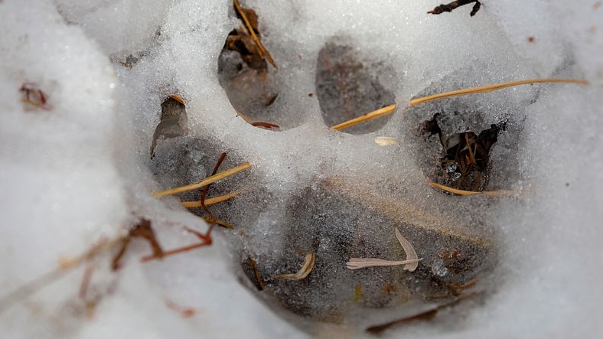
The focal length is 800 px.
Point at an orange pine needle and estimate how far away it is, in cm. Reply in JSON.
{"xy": [202, 182], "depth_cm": 18.8}
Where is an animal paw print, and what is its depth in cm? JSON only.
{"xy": [347, 187], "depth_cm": 19.5}
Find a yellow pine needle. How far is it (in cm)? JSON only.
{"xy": [494, 89], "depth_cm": 18.9}
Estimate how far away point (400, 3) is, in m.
0.192
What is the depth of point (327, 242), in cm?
19.5
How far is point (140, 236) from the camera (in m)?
0.169
